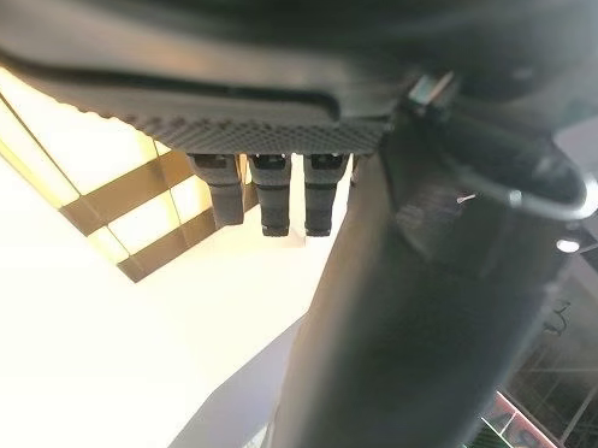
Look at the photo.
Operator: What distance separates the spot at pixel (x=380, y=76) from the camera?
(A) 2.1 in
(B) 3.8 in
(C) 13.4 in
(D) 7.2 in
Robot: A
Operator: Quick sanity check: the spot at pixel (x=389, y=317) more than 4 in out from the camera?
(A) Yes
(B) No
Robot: B
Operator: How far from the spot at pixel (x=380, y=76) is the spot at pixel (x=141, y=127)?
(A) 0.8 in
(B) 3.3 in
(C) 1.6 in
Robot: C
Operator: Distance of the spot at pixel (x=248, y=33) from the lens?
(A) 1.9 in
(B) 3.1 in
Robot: A
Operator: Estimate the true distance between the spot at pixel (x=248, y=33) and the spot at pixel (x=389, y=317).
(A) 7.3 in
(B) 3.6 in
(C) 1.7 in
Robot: C
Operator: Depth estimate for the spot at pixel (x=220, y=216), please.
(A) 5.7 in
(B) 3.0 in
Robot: A
